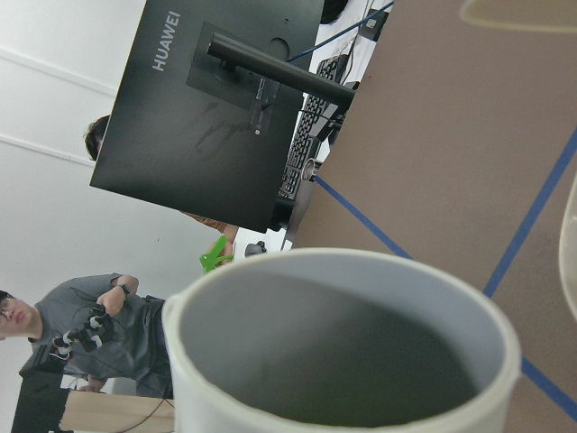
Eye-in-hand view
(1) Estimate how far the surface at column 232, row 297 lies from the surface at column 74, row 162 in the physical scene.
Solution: Roughly 101.7 inches
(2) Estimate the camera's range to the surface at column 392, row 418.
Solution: Roughly 5.6 inches
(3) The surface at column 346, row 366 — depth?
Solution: Roughly 5.7 inches
